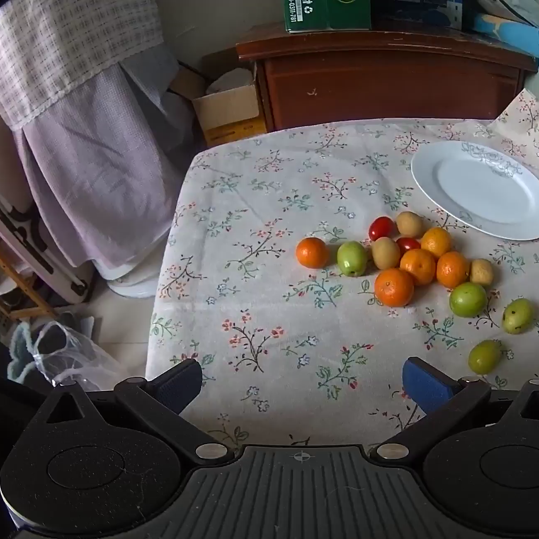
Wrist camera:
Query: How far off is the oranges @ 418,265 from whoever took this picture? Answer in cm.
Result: 25.2
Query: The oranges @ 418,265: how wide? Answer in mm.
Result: 34
